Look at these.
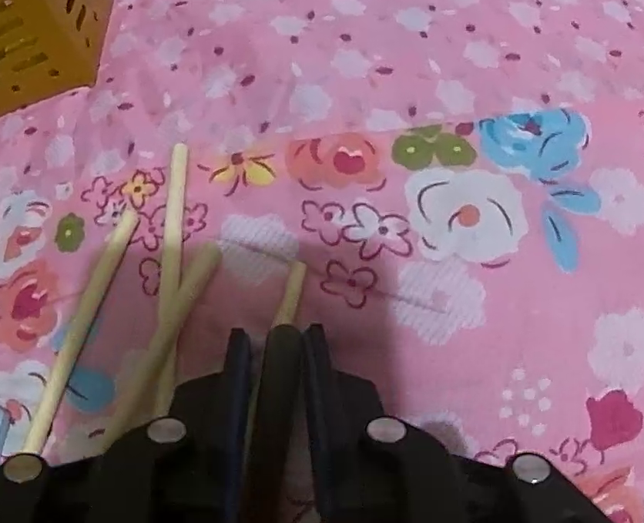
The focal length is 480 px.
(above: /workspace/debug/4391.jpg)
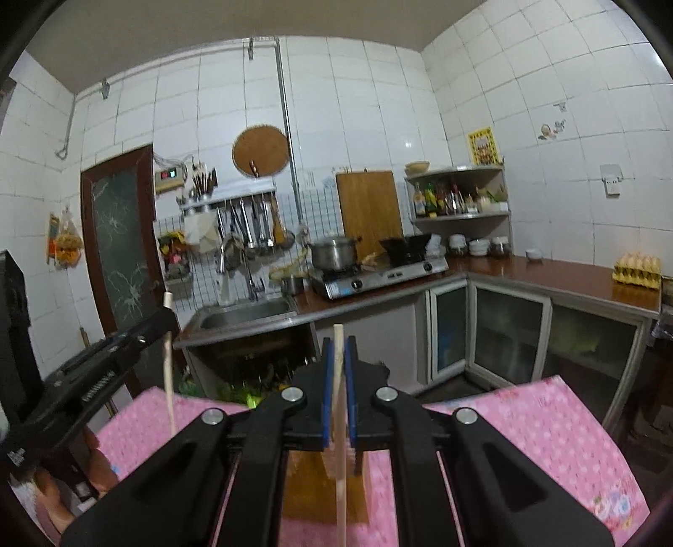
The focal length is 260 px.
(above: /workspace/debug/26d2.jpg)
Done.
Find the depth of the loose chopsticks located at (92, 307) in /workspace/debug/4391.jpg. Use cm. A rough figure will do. 14 centimetres
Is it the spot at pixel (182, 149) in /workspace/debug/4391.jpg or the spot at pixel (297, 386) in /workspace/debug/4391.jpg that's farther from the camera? the spot at pixel (182, 149) in /workspace/debug/4391.jpg
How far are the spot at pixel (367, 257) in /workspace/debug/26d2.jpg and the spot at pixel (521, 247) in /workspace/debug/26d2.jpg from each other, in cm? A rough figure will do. 111 centimetres
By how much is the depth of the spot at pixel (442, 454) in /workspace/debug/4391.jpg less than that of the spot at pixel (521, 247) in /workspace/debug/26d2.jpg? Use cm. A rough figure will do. 138 centimetres
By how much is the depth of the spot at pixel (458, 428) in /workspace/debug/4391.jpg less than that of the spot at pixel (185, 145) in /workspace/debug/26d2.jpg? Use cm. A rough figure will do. 117 centimetres
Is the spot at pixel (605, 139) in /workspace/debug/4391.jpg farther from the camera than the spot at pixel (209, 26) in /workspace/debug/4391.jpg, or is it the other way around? the spot at pixel (209, 26) in /workspace/debug/4391.jpg
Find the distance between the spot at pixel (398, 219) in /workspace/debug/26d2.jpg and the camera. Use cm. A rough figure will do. 177 centimetres
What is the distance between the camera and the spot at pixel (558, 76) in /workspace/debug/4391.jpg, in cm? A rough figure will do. 16 centimetres
